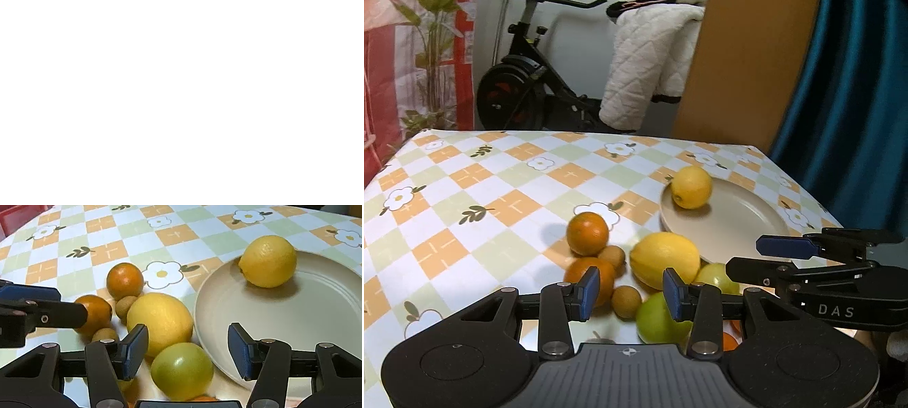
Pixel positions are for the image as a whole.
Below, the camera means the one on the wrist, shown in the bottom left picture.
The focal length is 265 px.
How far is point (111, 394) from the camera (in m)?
0.06
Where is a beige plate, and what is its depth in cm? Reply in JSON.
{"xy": [334, 323], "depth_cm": 23.3}
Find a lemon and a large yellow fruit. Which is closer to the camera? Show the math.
Lemon: at (268, 261), depth ≈ 25.9 cm
Large yellow fruit: at (159, 321), depth ≈ 20.8 cm
Compare the depths: 20.8 < 25.9
Answer: large yellow fruit
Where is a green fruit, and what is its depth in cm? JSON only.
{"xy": [182, 369], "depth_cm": 17.7}
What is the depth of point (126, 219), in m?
0.47
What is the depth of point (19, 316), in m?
0.11
